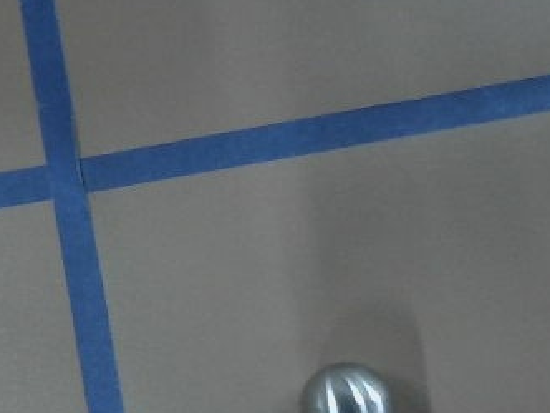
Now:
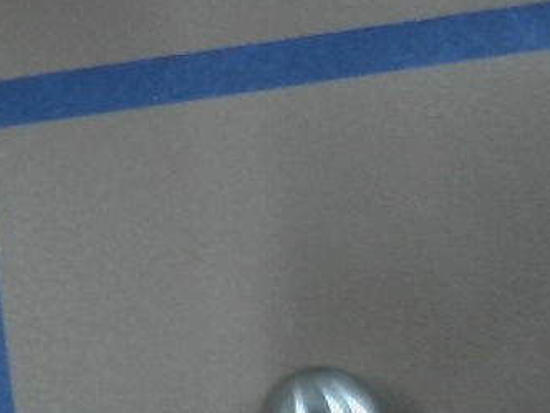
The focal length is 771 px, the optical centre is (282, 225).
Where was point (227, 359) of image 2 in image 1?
[280, 358]
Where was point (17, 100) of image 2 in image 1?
[116, 169]
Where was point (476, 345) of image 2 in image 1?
[467, 343]
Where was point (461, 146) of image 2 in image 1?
[451, 193]
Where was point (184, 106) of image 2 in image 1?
[241, 170]
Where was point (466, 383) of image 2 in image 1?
[461, 372]
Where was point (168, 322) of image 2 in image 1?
[234, 332]
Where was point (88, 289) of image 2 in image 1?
[174, 309]
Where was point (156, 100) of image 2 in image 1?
[220, 166]
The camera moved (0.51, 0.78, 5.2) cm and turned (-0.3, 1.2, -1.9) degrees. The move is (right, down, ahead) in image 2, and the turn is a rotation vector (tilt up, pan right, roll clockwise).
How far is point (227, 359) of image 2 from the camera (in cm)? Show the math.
Match in image 1: (280, 358)
Lens distortion: small
With the camera's turn undone = (280, 358) rotated by (0.3, -1.2, 1.9) degrees = (260, 353)
Parallax in x = 260 − 227 = 33 px
Pixels from centre = 260 − 282 = -22 px
Depth = (focal length × move right − pixels from centre × move ahead) / parallax = (771 × 0.51 − (-22) × 5.2) / 33 = (393.21 − (-114.4)) / 33 = 507.61 / 33 = 15.4 cm
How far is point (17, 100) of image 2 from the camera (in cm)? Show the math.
Match in image 1: (116, 169)
Lens distortion: small
With the camera's turn undone = (116, 169) rotated by (0.3, -1.2, 1.9) degrees = (101, 159)
Parallax in x = 101 − 17 = 84 px
Pixels from centre = 101 − 282 = -181 px
Depth = (focal length × move right − pixels from centre × move ahead) / parallax = (771 × 0.51 − (-181) × 5.2) / 84 = (393.21 − (-941.2)) / 84 = 1334.41 / 84 = 15.9 cm
